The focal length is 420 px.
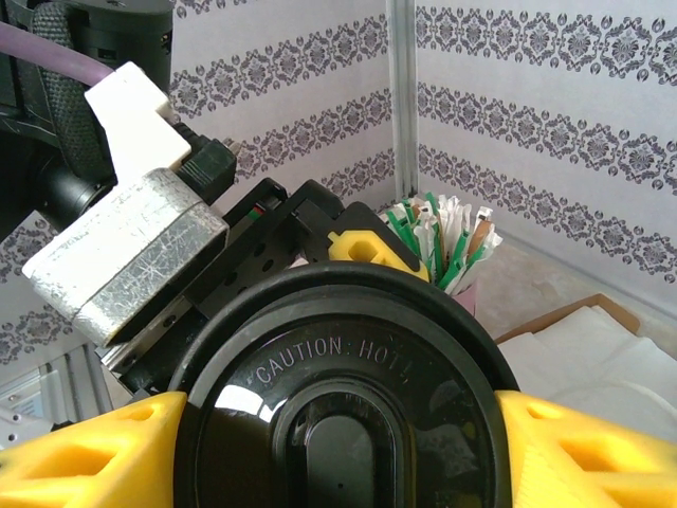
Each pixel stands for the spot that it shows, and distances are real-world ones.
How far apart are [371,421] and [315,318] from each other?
0.079ft

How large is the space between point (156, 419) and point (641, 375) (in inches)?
22.80

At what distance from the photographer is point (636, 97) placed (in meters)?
0.537

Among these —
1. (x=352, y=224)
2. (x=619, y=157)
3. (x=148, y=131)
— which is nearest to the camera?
(x=148, y=131)

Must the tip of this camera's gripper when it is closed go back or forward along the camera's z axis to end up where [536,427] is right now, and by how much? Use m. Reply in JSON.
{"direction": "back", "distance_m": 0.019}

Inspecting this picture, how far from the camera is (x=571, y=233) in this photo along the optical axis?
70.3cm

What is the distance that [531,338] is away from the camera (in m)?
0.544

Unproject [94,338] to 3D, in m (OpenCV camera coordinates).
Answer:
(-0.058, 0.019, 0.097)

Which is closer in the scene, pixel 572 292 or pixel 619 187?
pixel 619 187

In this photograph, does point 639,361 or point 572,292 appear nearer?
point 639,361

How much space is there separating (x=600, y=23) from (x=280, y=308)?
64.9 centimetres

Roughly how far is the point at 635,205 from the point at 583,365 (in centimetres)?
25.9

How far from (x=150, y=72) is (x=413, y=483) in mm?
170

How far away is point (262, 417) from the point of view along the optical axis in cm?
8.7

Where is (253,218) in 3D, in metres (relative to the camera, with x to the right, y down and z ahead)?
(-0.035, -0.016, 0.172)

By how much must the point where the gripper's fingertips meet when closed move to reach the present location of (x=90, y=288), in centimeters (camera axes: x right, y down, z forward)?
(-5.8, -2.8, 0.1)

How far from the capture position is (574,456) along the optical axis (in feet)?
0.230

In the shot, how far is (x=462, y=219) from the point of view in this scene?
1.599ft

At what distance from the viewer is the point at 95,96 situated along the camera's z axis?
113 mm

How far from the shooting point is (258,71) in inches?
27.02

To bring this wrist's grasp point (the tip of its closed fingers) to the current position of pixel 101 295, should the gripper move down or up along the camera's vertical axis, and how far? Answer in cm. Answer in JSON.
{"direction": "up", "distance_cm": 2.7}

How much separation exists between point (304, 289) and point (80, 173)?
0.144 metres

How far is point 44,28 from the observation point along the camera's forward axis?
0.141 m

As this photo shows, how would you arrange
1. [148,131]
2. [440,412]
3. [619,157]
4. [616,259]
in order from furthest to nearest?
1. [616,259]
2. [619,157]
3. [148,131]
4. [440,412]

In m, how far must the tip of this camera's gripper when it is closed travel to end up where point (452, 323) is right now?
0.034

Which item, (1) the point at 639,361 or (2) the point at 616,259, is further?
(2) the point at 616,259

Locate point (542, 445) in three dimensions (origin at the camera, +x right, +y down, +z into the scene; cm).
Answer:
(3.4, 3.1, 6.9)
